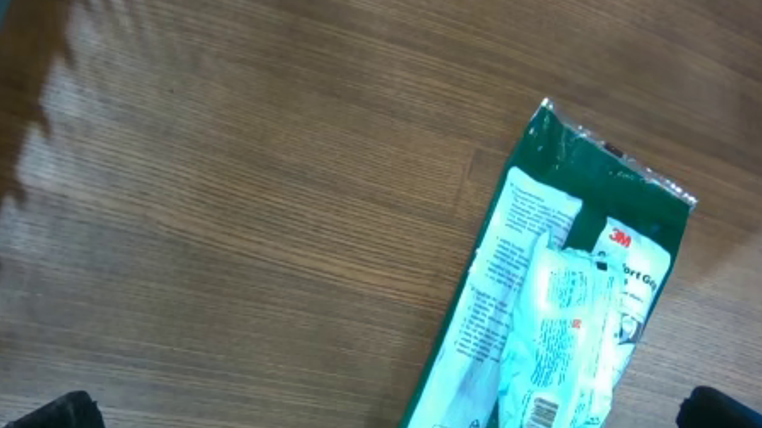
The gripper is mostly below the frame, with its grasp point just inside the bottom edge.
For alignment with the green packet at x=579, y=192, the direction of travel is right.
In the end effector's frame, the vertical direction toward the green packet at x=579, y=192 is down.
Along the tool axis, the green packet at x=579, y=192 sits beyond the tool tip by 9.6 inches.
